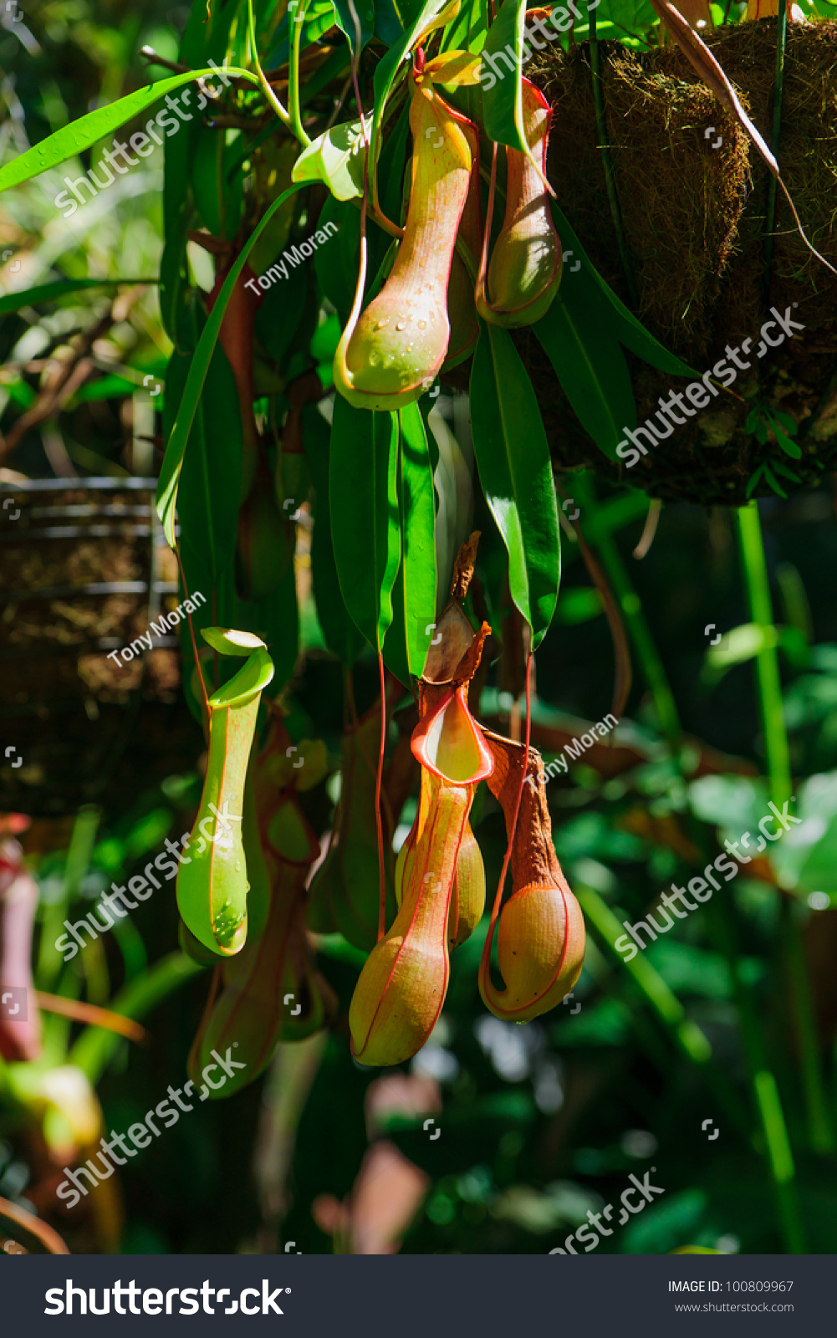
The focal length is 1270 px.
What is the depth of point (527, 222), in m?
0.520
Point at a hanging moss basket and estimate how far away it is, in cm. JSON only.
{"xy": [707, 252], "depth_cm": 58.2}
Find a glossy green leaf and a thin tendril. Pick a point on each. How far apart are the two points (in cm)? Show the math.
Glossy green leaf: at (200, 380), depth ≈ 54.2 cm
Thin tendril: at (377, 806), depth ≈ 49.8 cm
Offset in the image plane ≈ 19.3 cm
Depth offset = 54.2 - 49.8 = 4.4 cm
Distance = sqrt(offset in the image plane^2 + depth offset^2) = sqrt(19.3^2 + 4.4^2) = 19.8 cm
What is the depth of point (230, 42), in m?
0.675
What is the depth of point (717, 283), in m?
0.591
